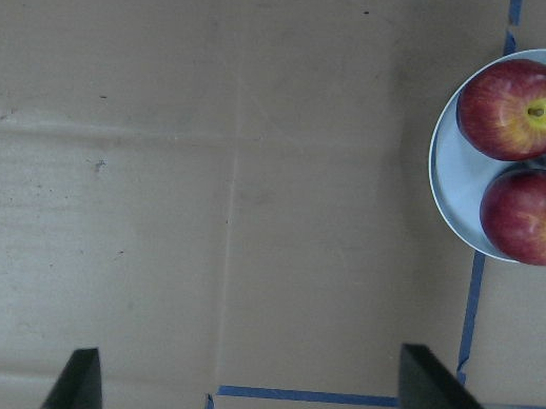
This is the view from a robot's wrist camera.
How far left/right, up/down and in/out from the fingertips is the apple at (502, 102) (meters)? Tell me briefly. Answer: 0.202 metres right, 0.096 metres up and 0.214 metres forward to get there.
